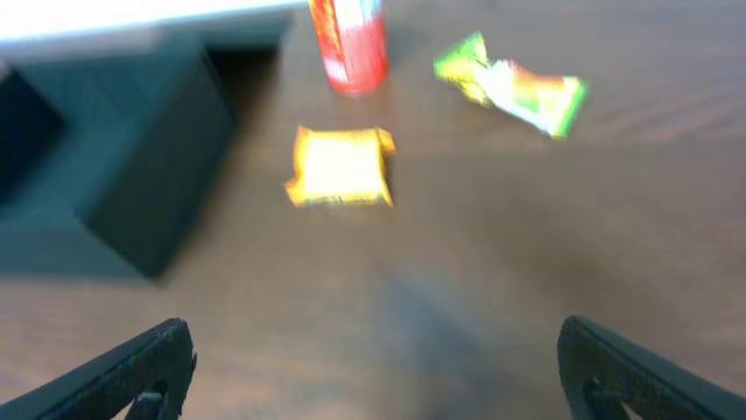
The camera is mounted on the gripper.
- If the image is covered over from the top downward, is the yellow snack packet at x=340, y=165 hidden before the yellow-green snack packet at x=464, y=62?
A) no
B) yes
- A
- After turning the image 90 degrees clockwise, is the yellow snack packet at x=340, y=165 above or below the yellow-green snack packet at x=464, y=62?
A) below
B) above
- B
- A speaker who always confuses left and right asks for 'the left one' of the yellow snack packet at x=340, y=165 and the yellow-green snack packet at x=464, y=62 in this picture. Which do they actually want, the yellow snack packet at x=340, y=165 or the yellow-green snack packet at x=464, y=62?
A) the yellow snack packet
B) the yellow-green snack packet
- B
